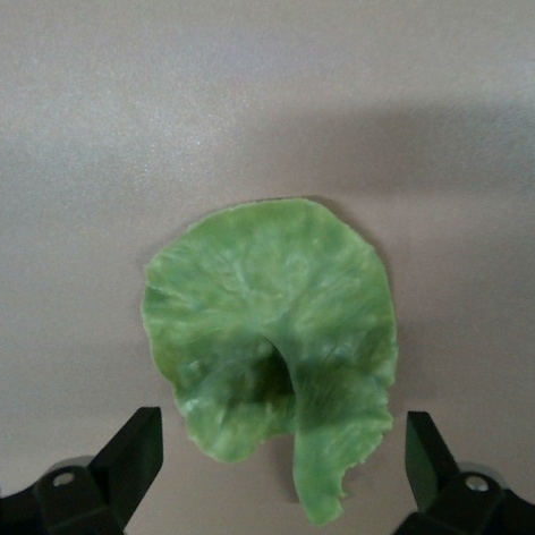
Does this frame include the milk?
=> no
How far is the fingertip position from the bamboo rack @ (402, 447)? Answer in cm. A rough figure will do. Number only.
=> no bamboo rack in this image
